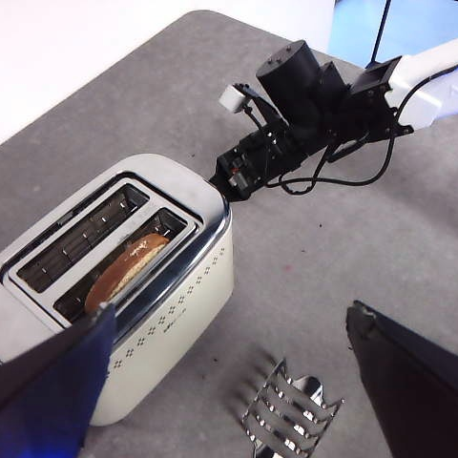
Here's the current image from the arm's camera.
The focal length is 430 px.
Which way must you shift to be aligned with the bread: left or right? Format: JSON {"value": "left"}
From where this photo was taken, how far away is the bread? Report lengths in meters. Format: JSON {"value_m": 0.412}
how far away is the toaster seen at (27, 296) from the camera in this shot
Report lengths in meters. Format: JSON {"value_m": 0.386}
